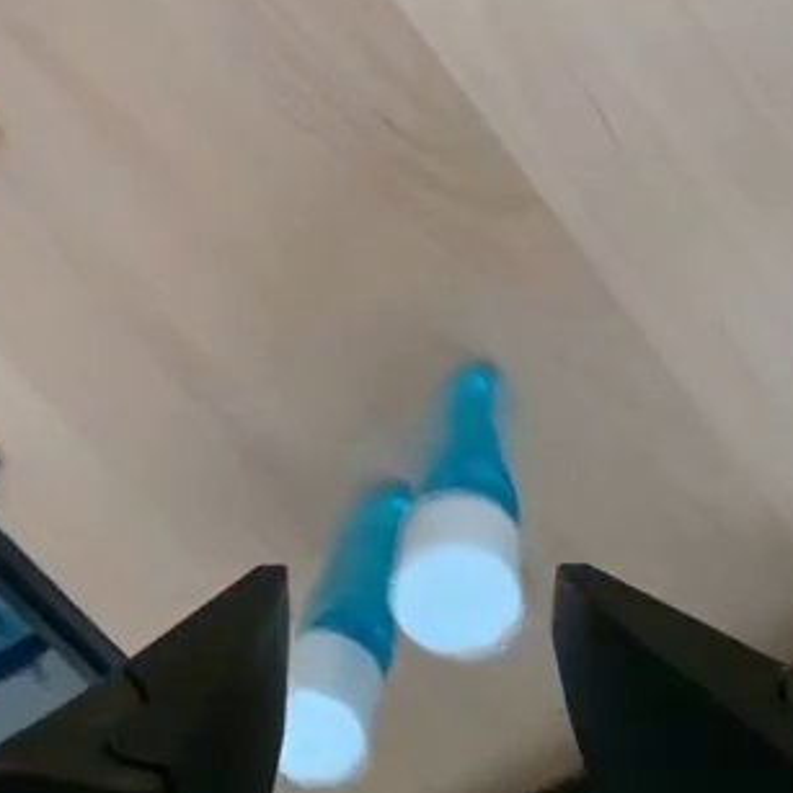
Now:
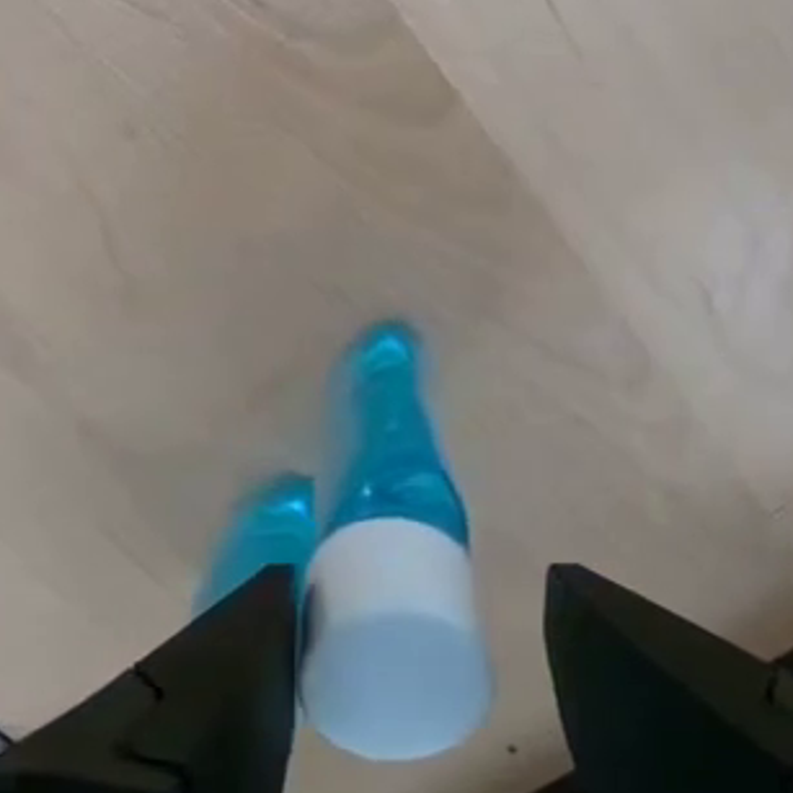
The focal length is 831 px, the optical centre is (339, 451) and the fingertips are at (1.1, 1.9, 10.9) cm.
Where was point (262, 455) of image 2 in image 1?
[373, 462]
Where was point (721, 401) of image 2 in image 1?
[750, 437]
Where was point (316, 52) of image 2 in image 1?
[434, 163]
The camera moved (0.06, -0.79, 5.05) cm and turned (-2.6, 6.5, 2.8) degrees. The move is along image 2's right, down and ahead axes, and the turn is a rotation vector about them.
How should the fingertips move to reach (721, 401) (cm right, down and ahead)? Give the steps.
In image 1: (750, 437)
Lens distortion: small
Without the rotation = (750, 437) rotated by (2.6, -6.5, -2.8) degrees = (637, 384)
Disparity in x = 637 - 721 = -84 px
Pixels from centre = 637 - 339 = 298 px
Depth = (focal length · move right - pixels from centre · move ahead) / disparity = (831 · 0.06 - 298 · 5.05) / (-84) = (49.86 - 1504.9) / (-84) = -1455.04 / (-84) = 17.3 cm
Right of the camera = (x - centre x) · depth / focal length = (721 - 339) · 17.3 / 831 = 8.0 cm
Down from the camera = (y - centre y) · depth / focal length = (401 - 451) · 17.3 / 831 = -1.0 cm
Offset = (right, down, depth) - fingertips = (8.0, -1.0, 17.3) - (1.1, 1.9, 10.9) = (6.9, -2.9, 6.4) cm
Between the fingers? no
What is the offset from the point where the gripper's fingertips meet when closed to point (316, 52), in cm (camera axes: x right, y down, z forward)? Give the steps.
In image 1: (434, 163)
Lens distortion: small
Without the rotation = (434, 163) rotated by (2.6, -6.5, -2.8) degrees = (325, 120)
Disparity in y = 120 - 52 = 68 px
Pixels from centre = 120 - 451 = -331 px
Depth = (focal length · move down - pixels from centre · move ahead) / disparity = (831 · (-0.79) - (-331) · 5.05) / 68 = (-656.49 - (-1671.55)) / 68 = 1015.06 / 68 = 14.9 cm
Right of the camera = (x - centre x) · depth / focal length = (316 - 339) · 14.9 / 831 = -0.4 cm
Down from the camera = (y - centre y) · depth / focal length = (52 - 451) · 14.9 / 831 = -7.2 cm
Offset = (right, down, depth) - fingertips = (-0.4, -7.2, 14.9) - (1.1, 1.9, 10.9) = (-1.5, -9.1, 4.0) cm
Between the fingers? no
